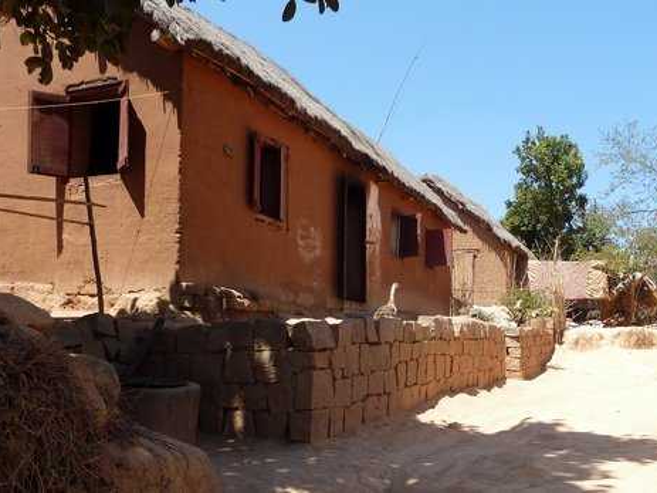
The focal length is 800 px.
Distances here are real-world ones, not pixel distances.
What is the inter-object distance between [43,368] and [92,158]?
682 centimetres

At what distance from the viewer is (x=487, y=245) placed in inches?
827

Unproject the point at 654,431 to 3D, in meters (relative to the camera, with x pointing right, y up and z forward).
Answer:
(2.95, -1.67, 7.11)

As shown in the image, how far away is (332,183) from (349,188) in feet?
2.64

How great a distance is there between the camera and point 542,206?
26603mm

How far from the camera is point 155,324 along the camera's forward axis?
6831 millimetres

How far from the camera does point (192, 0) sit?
5.14 metres

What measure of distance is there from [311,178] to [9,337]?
23.8 ft

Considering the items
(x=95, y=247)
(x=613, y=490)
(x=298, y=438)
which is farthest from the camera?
(x=95, y=247)

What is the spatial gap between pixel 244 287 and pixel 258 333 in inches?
102

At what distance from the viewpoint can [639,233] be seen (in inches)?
996

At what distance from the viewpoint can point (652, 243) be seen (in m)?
24.4

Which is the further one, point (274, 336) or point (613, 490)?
point (274, 336)

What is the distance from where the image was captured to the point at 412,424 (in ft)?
24.8

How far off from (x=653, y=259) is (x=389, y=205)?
543 inches

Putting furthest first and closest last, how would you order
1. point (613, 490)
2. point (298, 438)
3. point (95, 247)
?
point (95, 247)
point (298, 438)
point (613, 490)

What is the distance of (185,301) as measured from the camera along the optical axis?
7722 millimetres

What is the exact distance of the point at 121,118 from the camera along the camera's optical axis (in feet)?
26.7

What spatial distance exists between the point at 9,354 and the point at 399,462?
3.54m

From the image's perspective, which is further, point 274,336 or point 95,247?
point 95,247

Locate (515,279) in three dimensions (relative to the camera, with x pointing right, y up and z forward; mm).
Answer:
(5024, -875, 21245)

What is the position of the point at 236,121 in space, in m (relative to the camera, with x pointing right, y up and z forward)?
(-1.00, 1.36, 8.76)
